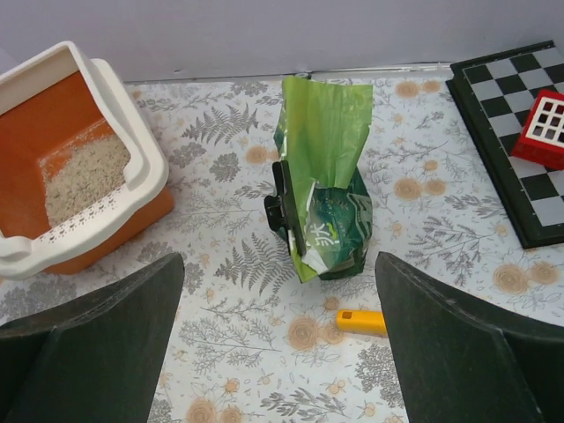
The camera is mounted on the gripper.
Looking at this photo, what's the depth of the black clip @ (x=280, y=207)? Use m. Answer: Roughly 0.346m
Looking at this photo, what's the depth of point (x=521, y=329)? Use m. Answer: Roughly 0.071m
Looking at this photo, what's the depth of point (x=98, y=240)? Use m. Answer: Roughly 0.484m
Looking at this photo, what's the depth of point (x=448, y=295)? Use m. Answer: Roughly 0.096m
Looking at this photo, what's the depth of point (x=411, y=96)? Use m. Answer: Roughly 0.602m
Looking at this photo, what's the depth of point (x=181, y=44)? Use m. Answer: Roughly 0.697m
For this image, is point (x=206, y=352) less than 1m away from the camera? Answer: Yep
